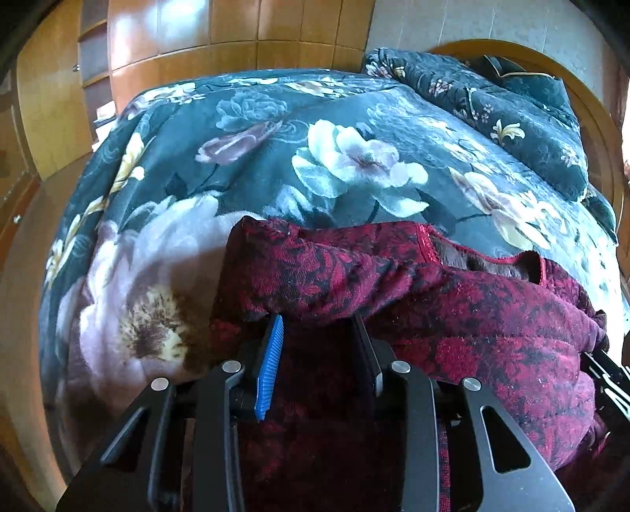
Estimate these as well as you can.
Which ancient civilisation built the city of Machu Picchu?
Machu Picchu was built by the Inca.
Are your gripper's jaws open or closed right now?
The gripper's jaws are open, with a clear gap between them.
Which one is farther, camera-wise: the red garment at column 453, row 299 or the spot at column 466, row 187?
spot at column 466, row 187
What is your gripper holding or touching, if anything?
It doesn't appear to be gripping anything, though its jaws are right over a dark red patterned garment and may be touching it.
Less than 0.3 m from the camera: is that where the floral bed at column 276, row 158 is? Return a boolean.
true
need distance the spot at column 209, row 80 to the floral bed at column 276, row 158
(Unit: m)
0.573
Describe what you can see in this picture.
A dark red patterned garment lies in front of the black gripper at the near side of a bed with a teal floral cover, matching pillows and a curved wooden headboard, with wooden cabinets in the background.
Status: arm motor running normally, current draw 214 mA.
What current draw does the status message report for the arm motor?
The status message reports a current draw of 214 mA.
